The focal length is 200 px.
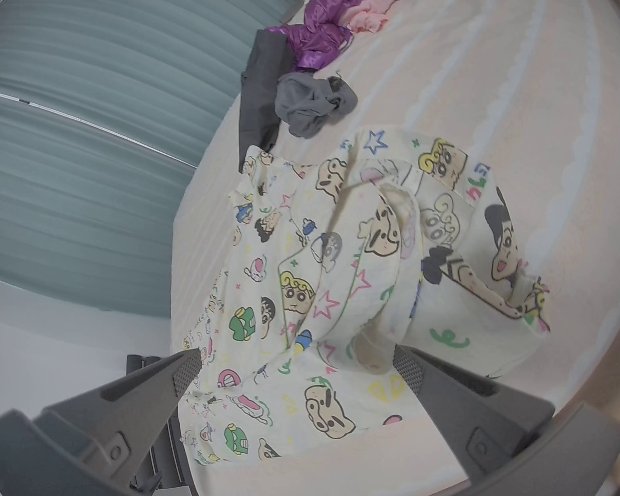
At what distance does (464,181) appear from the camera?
11.0 cm

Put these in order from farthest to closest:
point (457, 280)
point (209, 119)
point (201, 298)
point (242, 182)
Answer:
point (209, 119) → point (201, 298) → point (242, 182) → point (457, 280)

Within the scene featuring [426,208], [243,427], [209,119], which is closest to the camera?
[426,208]

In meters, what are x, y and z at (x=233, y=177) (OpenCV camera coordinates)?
(-0.203, -0.191, 0.507)

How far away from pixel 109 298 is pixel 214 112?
1944 millimetres

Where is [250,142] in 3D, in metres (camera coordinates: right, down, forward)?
(-0.120, -0.221, 0.386)

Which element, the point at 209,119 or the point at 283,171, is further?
the point at 209,119

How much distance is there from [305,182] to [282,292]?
12.4 cm

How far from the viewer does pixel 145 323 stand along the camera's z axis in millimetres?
1686

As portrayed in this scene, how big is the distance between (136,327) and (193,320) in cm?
195.7

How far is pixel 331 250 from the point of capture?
0.204m

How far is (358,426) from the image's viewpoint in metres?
0.115

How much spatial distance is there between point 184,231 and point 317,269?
0.814 m

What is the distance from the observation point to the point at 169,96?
93.6cm

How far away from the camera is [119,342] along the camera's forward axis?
131.6cm

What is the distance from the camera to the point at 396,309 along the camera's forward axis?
0.379ft

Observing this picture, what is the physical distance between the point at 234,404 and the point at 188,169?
153.0 centimetres

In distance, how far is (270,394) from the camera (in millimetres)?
180

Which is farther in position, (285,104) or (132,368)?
(132,368)

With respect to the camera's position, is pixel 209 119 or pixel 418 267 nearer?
pixel 418 267

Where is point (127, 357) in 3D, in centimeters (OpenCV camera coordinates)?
(-162.7, 99.9, 126.9)

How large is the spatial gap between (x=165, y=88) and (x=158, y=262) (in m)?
1.418

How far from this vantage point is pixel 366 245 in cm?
16.7
